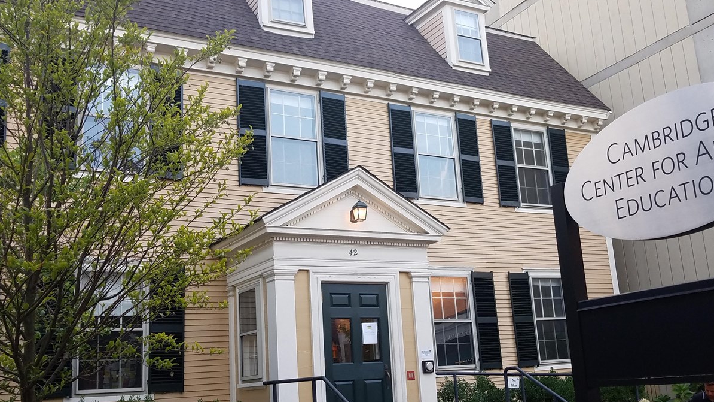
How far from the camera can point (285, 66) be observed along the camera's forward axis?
11.6 meters

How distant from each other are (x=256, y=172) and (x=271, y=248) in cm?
210

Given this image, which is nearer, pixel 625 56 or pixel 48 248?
pixel 48 248

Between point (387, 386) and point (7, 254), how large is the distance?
6042mm

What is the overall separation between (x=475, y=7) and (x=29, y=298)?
38.3 ft

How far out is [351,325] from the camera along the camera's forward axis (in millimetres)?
9729

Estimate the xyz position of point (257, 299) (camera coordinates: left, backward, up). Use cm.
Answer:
(133, -959, -132)

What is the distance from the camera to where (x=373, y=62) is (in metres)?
12.6

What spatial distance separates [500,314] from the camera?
41.7 feet

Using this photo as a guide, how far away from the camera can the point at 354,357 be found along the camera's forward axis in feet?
31.7

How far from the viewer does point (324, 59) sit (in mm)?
11880

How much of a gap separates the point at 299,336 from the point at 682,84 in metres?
10.2

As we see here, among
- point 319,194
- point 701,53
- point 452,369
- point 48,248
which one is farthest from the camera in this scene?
point 701,53

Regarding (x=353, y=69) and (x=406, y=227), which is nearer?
(x=406, y=227)

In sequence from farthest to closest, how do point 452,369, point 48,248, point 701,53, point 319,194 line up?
1. point 701,53
2. point 452,369
3. point 319,194
4. point 48,248

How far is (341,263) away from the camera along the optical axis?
9710 mm

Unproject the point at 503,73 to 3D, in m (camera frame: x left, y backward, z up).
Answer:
(-3.01, -14.80, 2.61)

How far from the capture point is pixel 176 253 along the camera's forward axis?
18.3ft

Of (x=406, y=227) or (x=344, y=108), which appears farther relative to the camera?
(x=344, y=108)

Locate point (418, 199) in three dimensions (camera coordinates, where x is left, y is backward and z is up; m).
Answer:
(-1.06, -12.35, 0.03)

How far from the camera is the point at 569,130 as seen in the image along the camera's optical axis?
581 inches

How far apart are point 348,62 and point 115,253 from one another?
7.36 metres

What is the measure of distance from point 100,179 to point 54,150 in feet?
1.50
